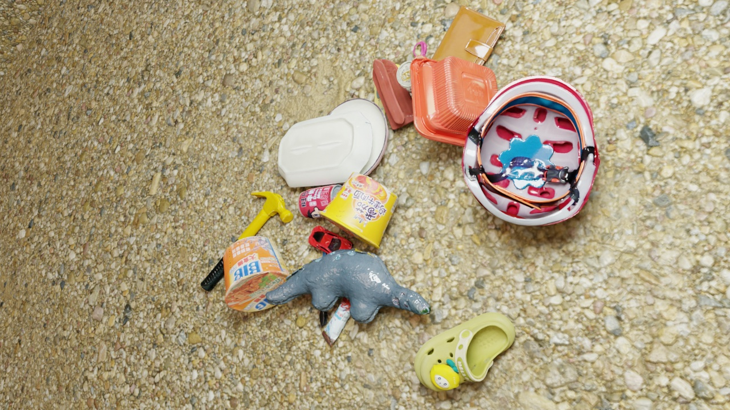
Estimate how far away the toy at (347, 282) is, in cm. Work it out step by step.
Edges: (286, 279), (430, 310)
Real size across the line of sight ≈ 28.9 cm
Apparent size = √((430 - 286)² + (310 - 279)²) = 147 px
Focal length ≈ 520 px
Depth = focal length · real size / apparent size = 520 · 28.9 / 147 = 102.2 cm
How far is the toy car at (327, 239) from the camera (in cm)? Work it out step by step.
Edges: (312, 230), (350, 249)
Real size across the line of sight ≈ 9.2 cm
Apparent size = √((350 - 312)² + (249 - 230)²) = 42 px
Depth = focal length · real size / apparent size = 520 · 9.2 / 42 = 113.9 cm
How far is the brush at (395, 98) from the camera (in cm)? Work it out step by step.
Edges: (377, 59), (404, 126)
Real size across the line of sight ≈ 14.8 cm
Apparent size = √((404 - 377)² + (126 - 59)²) = 72 px
Depth = focal length · real size / apparent size = 520 · 14.8 / 72 = 106.9 cm
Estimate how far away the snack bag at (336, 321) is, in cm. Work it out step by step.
Edges: (349, 302), (325, 340)
Real size across the line of sight ≈ 9.2 cm
Apparent size = √((349 - 325)² + (340 - 302)²) = 45 px
Depth = focal length · real size / apparent size = 520 · 9.2 / 45 = 106.3 cm
